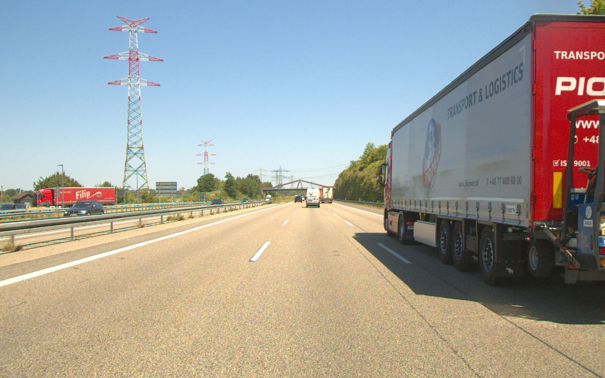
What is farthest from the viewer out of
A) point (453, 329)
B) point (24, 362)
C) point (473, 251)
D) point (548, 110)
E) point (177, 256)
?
point (177, 256)

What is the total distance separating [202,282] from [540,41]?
6.67 m

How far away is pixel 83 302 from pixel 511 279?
21.7ft

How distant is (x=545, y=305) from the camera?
784 centimetres

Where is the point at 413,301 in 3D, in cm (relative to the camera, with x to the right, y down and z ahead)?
(166, 160, 854)

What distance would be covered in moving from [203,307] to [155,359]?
2749 mm

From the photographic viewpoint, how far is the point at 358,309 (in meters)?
7.93

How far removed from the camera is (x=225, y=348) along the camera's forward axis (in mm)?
5876

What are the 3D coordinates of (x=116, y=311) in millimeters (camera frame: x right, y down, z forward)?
(-2463, 1547, 7708)

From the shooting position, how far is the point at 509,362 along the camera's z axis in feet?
17.7

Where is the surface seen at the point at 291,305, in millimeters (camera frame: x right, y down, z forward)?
(-159, 1615, 8358)

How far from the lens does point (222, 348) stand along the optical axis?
19.7ft

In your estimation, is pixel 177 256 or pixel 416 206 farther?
pixel 416 206

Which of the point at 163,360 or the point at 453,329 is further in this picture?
the point at 453,329

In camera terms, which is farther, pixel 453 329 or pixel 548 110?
pixel 548 110

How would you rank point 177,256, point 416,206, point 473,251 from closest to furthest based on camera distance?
point 473,251 → point 177,256 → point 416,206

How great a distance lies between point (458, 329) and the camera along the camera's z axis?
6.75 metres

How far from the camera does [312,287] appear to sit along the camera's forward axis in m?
9.87

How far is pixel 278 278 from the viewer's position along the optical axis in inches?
430

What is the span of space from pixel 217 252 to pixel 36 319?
8510 mm

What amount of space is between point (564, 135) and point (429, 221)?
970 centimetres

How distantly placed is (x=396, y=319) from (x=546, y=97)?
354 cm

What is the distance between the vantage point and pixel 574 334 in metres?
6.50
